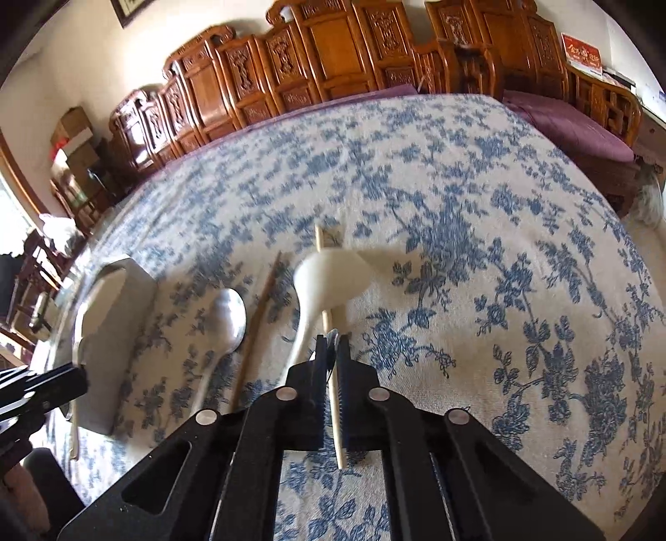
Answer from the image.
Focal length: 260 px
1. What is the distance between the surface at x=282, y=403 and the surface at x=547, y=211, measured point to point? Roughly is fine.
Roughly 26 cm in a straight line.
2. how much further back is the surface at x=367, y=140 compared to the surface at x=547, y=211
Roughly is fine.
The surface at x=367, y=140 is 16 cm farther back.
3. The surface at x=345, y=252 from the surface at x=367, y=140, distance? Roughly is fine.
It's about 25 cm.
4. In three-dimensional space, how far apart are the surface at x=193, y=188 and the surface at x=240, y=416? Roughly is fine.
Around 49 cm.
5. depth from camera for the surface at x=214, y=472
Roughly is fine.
About 5 cm.
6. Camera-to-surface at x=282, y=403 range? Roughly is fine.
Depth: 7 cm.
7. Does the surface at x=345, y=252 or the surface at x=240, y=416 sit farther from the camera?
The surface at x=345, y=252, by depth.
